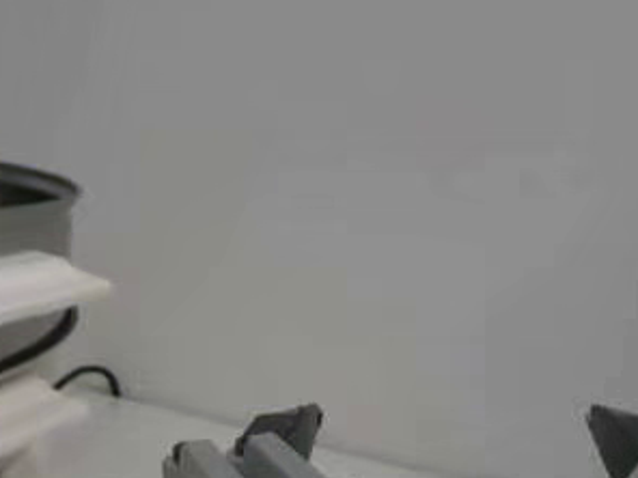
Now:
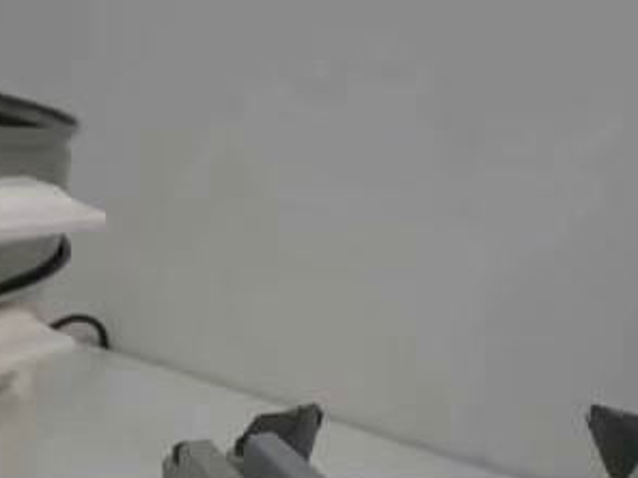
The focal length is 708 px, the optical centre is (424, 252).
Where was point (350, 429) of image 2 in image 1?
[358, 458]
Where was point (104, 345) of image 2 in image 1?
[115, 393]
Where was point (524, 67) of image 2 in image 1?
[506, 95]
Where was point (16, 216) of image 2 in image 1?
[25, 295]
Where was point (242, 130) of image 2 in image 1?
[235, 173]
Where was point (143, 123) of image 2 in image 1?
[138, 173]
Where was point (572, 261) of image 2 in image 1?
[566, 280]
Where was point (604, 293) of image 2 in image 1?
[600, 310]
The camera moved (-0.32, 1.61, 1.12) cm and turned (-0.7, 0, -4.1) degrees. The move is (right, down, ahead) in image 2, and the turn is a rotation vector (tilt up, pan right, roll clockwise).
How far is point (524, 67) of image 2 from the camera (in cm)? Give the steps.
Match in image 1: (506, 95)
Lens distortion: small
Without the rotation = (506, 95) rotated by (0.7, 0, 4.1) degrees = (518, 92)
Parallax in y = 92 − 67 = 25 px
Pixels from centre = 92 − 252 = -160 px
Depth = (focal length × move down − pixels from centre × move ahead) ÷ parallax = (708 × 1.61 − (-160) × 1.12) ÷ 25 = (1139.88 − (-179.2)) ÷ 25 = 1319.08 ÷ 25 = 52.8 cm
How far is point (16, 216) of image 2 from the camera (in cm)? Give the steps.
Match in image 1: (25, 295)
Lens distortion: small
Without the rotation = (25, 295) rotated by (0.7, 0, 4.1) degrees = (23, 258)
Parallax in y = 258 − 216 = 42 px
Pixels from centre = 258 − 252 = 6 px
Depth = (focal length × move down − pixels from centre × move ahead) ÷ parallax = (708 × 1.61 − 6 × 1.12) ÷ 42 = (1139.88 − 6.72) ÷ 42 = 1133.16 ÷ 42 = 27.0 cm
